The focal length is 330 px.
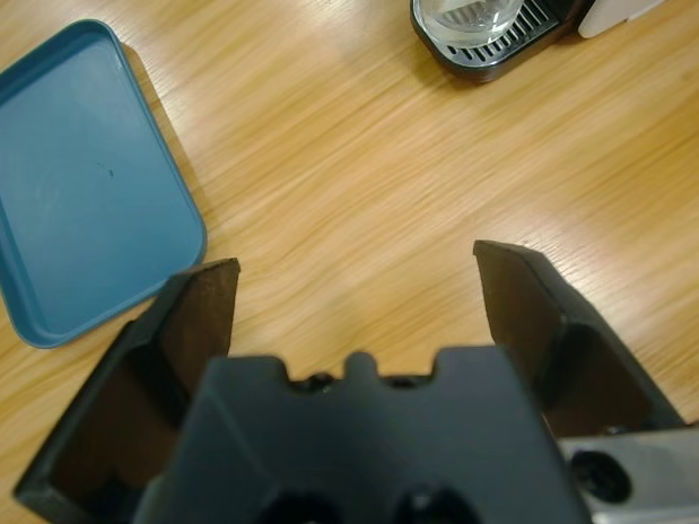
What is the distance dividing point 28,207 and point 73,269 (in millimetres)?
70

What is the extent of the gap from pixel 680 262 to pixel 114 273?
1.319ft

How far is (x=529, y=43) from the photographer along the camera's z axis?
22.0 centimetres

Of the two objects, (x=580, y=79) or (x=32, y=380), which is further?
(x=32, y=380)

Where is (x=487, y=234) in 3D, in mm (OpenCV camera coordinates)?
(95, -19, 232)

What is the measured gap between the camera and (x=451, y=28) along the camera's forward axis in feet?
0.702

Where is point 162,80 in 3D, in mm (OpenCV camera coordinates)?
(-149, -143, 278)

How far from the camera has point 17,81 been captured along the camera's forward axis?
29.2cm

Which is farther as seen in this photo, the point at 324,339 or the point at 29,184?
the point at 29,184

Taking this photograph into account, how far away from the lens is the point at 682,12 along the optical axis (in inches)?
9.17

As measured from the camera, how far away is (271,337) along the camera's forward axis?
24.1 cm

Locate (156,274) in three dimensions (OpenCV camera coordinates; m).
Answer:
(-0.146, 0.010, 0.257)

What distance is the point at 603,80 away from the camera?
9.23 inches

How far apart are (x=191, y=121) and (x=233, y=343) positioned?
0.175 m

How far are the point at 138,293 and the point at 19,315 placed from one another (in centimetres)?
10.0

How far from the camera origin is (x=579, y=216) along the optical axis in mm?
225

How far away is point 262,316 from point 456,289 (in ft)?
0.459

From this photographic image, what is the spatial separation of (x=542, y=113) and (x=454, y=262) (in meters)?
0.121

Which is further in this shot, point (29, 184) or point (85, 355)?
point (29, 184)

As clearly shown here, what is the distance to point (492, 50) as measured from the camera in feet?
0.729

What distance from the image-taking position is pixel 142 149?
0.890 feet
